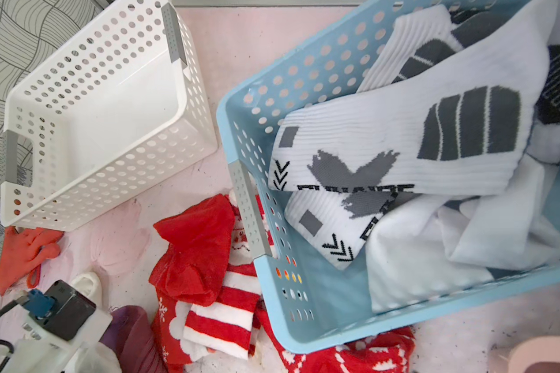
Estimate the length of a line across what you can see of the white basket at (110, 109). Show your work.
Actual size ≈ 22.3 cm
Edges: (55, 52), (135, 195)
Size in pixels = sqrt((135 - 55)^2 + (195 - 52)^2) = 164 px
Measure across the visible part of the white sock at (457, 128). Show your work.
Actual size ≈ 9.5 cm
Edges: (428, 71), (491, 194)
Size in pixels = sqrt((491 - 428)^2 + (194 - 71)^2) = 138 px
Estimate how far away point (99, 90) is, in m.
0.463
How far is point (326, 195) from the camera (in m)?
0.255
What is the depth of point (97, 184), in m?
0.346
